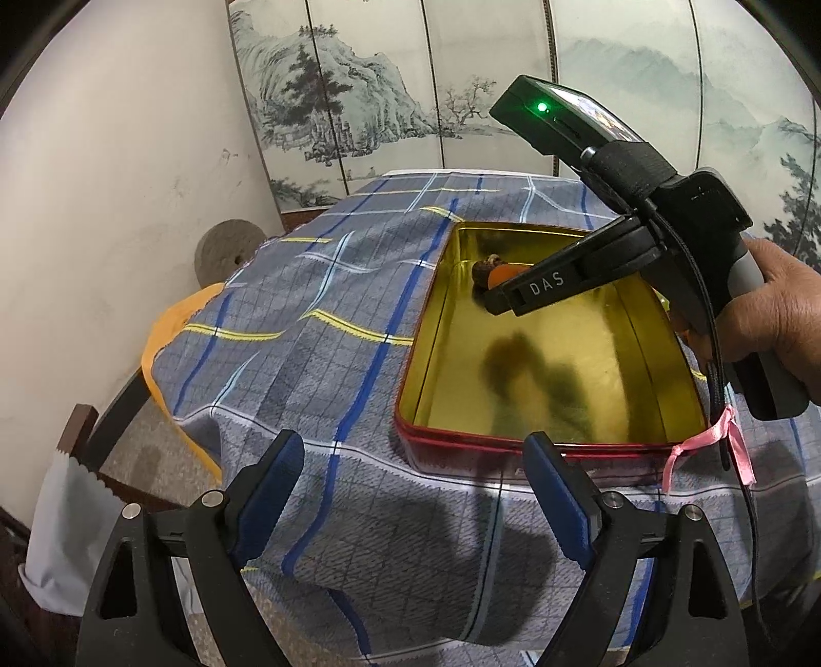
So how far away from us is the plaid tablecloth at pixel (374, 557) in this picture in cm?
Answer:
It's 13.2 cm away.
